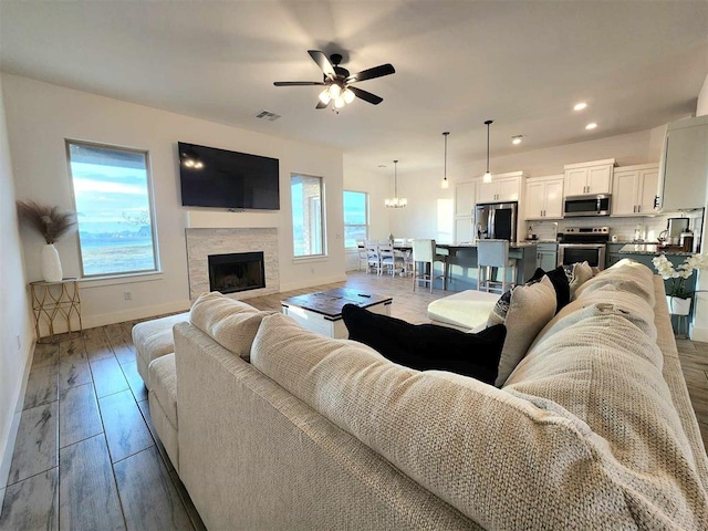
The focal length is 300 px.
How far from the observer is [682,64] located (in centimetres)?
308

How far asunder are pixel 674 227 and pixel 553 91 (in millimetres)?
3138

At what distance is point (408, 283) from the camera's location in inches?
247

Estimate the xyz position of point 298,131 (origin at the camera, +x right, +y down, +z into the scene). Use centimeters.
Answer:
(-92, -222, 500)

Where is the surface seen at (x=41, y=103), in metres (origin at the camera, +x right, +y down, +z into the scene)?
(-3.41, -1.77, 3.30)

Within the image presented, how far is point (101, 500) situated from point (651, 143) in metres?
7.96

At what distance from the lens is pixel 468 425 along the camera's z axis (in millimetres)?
445

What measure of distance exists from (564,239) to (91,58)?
7448 mm

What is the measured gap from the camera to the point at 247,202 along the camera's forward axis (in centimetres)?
502

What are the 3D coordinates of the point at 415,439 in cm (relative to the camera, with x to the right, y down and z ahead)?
(10, 28, 48)

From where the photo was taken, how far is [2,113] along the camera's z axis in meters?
2.91

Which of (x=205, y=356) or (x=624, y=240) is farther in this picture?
(x=624, y=240)

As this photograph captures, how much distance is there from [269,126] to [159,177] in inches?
69.6

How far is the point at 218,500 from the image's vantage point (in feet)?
3.52

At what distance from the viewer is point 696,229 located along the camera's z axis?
3.58m

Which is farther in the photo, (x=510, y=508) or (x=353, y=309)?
(x=353, y=309)

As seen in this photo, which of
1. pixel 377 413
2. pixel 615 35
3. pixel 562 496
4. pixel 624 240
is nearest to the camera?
pixel 562 496

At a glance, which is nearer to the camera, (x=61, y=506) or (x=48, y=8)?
(x=61, y=506)

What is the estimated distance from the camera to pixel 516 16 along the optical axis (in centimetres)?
237

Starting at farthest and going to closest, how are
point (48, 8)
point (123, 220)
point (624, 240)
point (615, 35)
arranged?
point (624, 240) > point (123, 220) > point (615, 35) > point (48, 8)

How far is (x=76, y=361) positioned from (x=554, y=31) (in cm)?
512

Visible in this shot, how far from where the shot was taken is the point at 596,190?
217 inches

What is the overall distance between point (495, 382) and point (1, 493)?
223 centimetres
